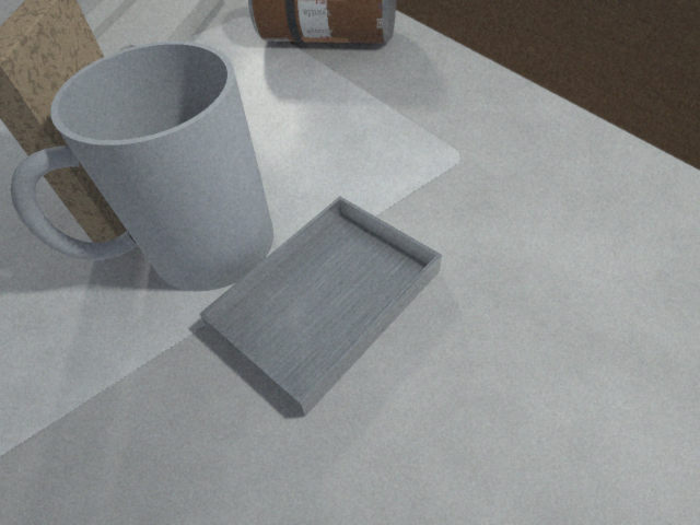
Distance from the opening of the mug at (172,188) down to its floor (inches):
4.2
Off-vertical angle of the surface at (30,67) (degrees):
0
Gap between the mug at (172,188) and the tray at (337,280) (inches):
0.4
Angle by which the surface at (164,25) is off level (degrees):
0
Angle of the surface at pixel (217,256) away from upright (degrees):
2
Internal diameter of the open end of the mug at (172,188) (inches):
3.0
